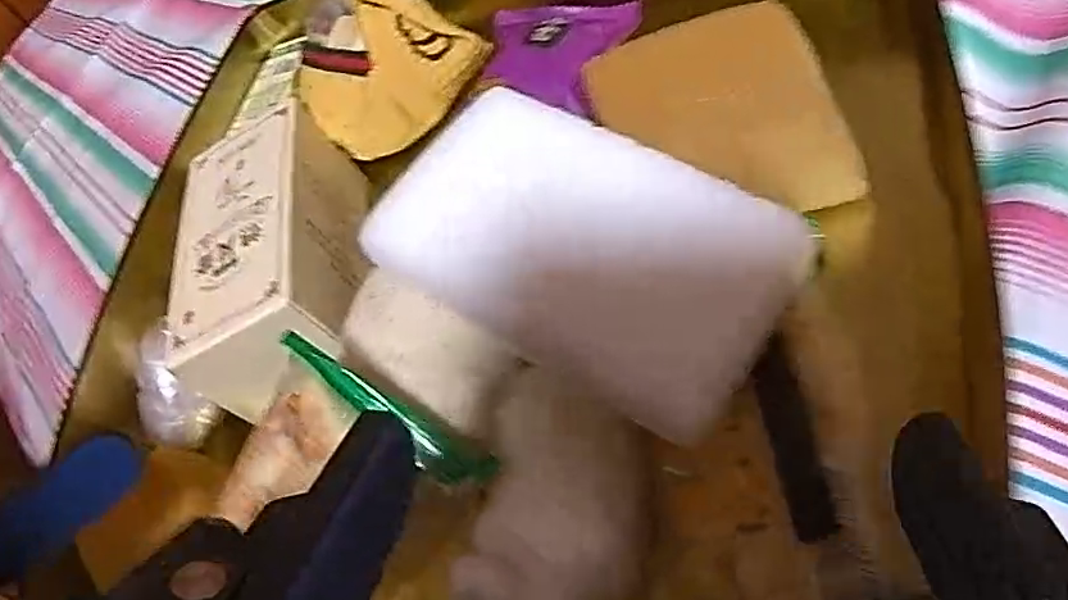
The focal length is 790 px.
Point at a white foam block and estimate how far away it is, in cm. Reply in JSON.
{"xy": [636, 273], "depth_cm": 16.8}
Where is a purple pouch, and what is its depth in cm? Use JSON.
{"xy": [542, 48], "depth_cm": 25.7}
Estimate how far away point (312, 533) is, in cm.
8.1
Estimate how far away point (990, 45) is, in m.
0.238
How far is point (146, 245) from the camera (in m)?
0.250
